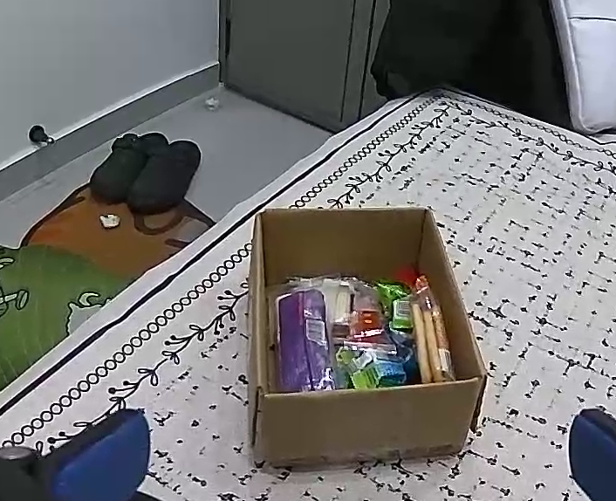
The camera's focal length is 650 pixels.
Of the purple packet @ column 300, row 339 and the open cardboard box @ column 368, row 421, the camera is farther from the purple packet.
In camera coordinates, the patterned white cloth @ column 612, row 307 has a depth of 60 cm.
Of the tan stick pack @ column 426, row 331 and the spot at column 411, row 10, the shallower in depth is the tan stick pack @ column 426, row 331.
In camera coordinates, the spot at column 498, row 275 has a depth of 63 cm.
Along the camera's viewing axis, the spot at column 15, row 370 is 105 cm out.
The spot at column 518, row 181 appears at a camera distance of 76 cm.
